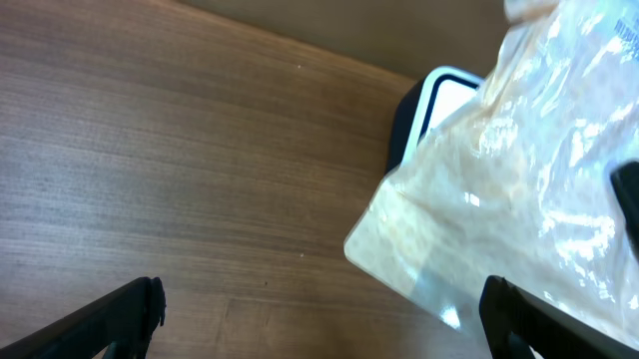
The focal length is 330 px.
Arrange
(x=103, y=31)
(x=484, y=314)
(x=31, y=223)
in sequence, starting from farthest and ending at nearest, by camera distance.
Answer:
(x=103, y=31), (x=31, y=223), (x=484, y=314)

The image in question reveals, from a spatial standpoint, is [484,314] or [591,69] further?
[591,69]

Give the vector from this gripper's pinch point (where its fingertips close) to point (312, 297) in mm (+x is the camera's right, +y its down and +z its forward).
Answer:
(-7, 77, 208)

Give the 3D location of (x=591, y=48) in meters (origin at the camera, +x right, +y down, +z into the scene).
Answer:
(0.130, -0.063, 0.153)

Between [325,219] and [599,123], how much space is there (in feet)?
0.737

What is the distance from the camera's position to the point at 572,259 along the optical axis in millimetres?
158

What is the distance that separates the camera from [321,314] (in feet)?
0.991

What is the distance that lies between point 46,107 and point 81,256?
138 millimetres

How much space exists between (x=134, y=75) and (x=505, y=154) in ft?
1.065

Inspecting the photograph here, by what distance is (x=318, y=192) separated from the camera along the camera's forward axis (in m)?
0.331

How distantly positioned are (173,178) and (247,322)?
147 mm

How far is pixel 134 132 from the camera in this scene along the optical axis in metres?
0.299

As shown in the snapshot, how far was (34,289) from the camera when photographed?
0.821 feet

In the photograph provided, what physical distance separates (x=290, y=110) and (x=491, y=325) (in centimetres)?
29.2

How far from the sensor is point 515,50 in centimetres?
15.5

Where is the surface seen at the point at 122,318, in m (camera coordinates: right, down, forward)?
(-0.049, 0.034, 0.079)

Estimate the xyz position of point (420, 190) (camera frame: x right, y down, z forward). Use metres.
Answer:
(0.050, 0.006, 0.162)

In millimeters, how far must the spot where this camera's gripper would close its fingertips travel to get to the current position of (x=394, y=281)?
88

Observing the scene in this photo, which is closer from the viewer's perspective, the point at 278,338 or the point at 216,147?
the point at 278,338

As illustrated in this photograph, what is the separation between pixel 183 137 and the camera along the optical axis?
0.310m

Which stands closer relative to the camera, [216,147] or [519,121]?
[519,121]

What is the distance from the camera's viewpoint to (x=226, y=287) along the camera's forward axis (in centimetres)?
28.7

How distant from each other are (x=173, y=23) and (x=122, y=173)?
0.166m

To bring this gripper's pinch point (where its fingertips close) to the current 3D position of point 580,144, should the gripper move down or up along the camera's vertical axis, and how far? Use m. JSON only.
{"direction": "up", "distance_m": 0.051}

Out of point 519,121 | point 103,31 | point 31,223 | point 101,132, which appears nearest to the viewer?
point 519,121

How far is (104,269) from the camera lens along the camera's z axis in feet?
0.872

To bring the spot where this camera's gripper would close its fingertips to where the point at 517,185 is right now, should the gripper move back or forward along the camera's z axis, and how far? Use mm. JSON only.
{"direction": "forward", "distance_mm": 58}
